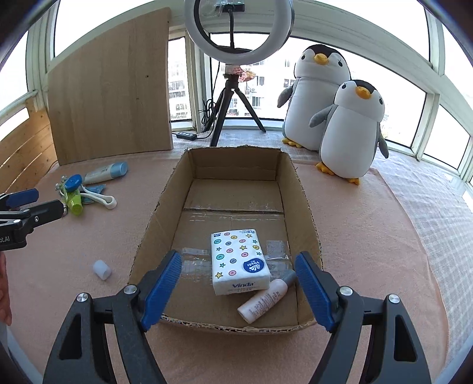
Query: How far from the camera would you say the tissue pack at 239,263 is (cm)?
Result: 17.5 cm
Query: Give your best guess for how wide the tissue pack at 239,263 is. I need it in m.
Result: 0.053 m
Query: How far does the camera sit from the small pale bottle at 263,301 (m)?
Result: 0.156 m
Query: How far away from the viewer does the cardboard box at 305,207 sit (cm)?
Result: 19.9 cm
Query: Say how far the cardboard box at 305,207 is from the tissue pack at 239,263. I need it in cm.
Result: 9.6 cm
